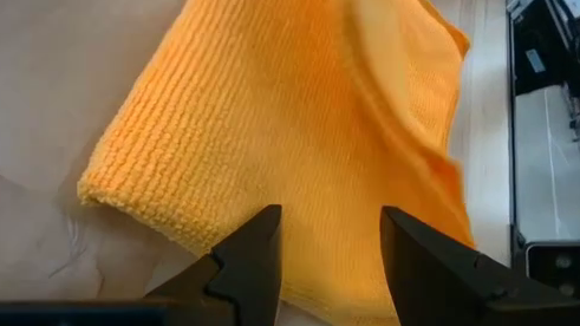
- range offset the point at (x=466, y=138) behind the point at (x=59, y=23): 16.2 cm
- camera range to the point at (x=176, y=173): 9.0 cm
- viewer distance to the point at (x=445, y=30): 23.6 cm
- estimated depth of the point at (x=248, y=323): 6.7 cm
- the point at (x=261, y=210) camera distance: 10.4 cm
- the point at (x=473, y=165) distance from lens: 25.4 cm
- line length the point at (x=261, y=210) to the point at (x=176, y=173): 2.6 cm
